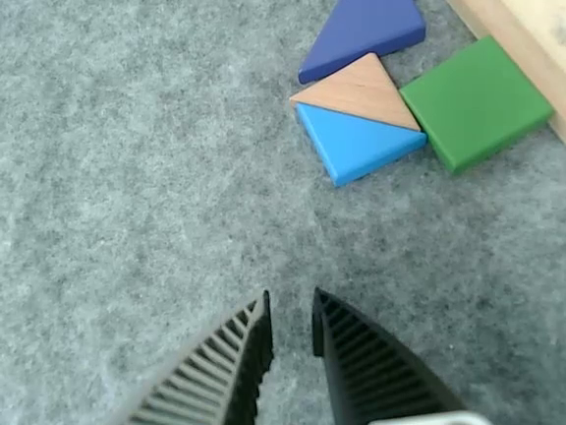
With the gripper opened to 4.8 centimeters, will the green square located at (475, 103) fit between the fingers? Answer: yep
